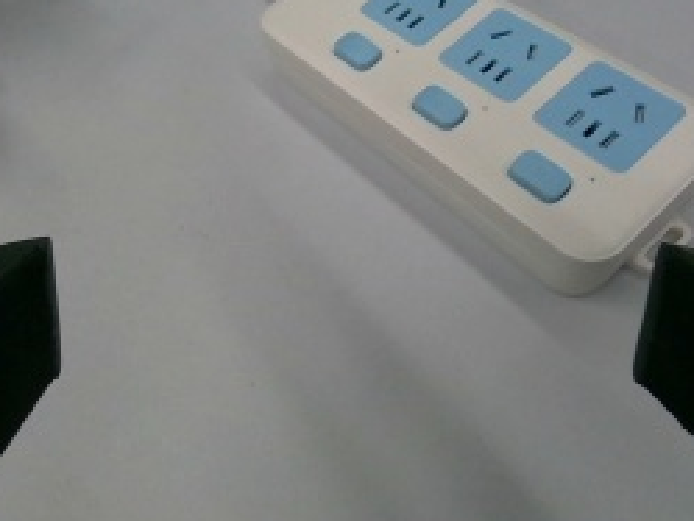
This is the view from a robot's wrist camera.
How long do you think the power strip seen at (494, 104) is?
17.5 centimeters
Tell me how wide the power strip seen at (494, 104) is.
7.6 centimeters
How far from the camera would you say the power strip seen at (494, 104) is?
20.6 centimeters
